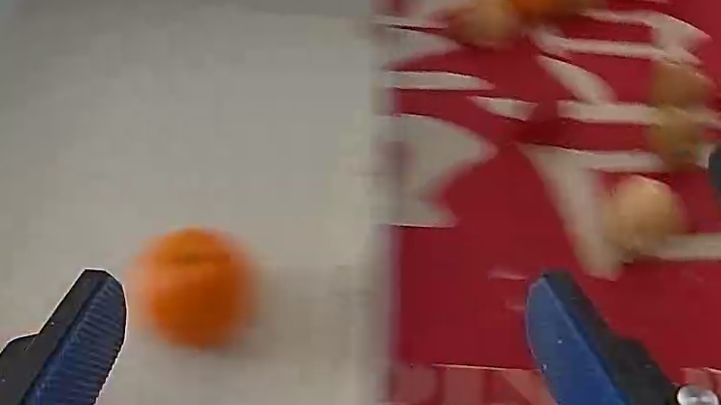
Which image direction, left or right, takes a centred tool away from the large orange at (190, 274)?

Right.

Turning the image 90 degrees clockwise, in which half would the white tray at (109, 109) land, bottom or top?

Top.

